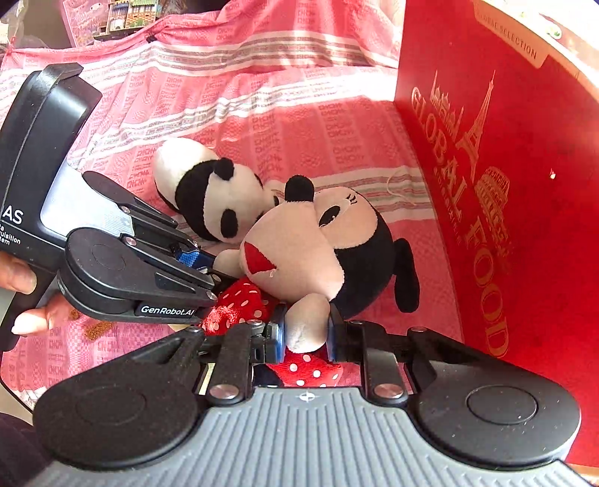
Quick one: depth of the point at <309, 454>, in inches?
1.5 in
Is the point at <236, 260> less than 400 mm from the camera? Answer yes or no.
Yes
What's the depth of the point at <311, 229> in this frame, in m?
0.165 m
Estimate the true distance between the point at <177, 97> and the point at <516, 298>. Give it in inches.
25.4 in
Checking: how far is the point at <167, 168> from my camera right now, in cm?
27.1 cm
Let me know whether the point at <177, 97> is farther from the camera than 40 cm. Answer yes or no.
Yes
